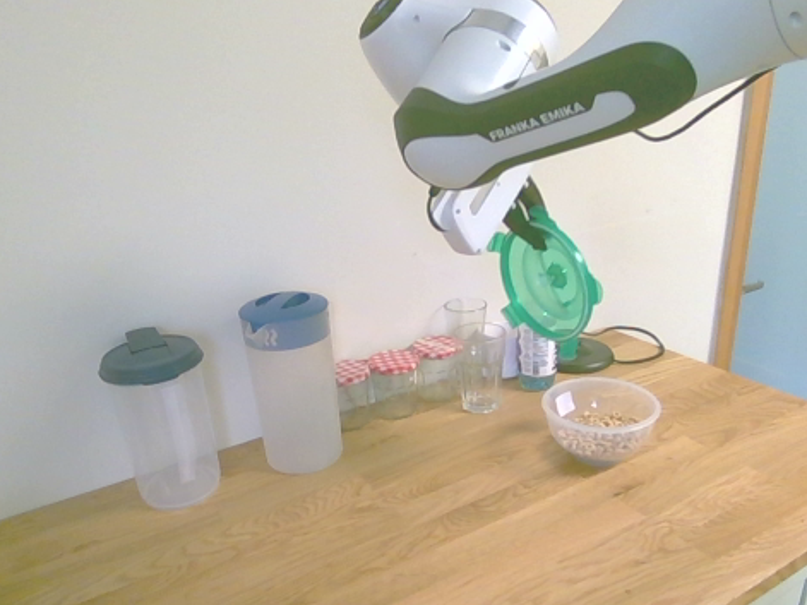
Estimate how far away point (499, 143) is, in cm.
52.5
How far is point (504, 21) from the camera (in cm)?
56.0
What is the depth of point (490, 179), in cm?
57.4
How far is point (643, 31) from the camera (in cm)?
42.2
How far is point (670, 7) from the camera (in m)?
0.411
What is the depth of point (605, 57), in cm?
43.8
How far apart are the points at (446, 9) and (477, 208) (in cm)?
21.0
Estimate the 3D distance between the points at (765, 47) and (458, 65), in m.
0.232
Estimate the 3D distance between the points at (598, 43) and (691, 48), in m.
0.058
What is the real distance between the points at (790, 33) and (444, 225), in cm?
38.5
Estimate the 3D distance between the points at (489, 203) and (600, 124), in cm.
27.7
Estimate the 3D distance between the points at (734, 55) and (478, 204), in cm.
34.2
